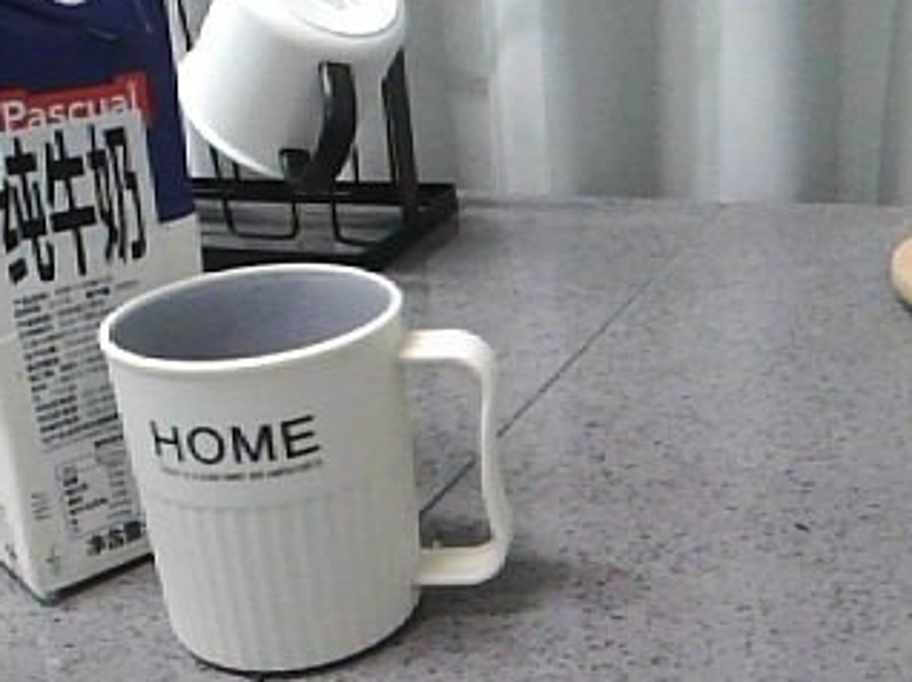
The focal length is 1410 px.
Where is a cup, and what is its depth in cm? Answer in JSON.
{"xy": [256, 376], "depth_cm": 35.5}
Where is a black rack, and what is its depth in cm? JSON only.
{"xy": [256, 219], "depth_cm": 79.4}
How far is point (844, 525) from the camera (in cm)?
45.2
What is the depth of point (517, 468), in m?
0.504
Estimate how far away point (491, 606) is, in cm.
42.3
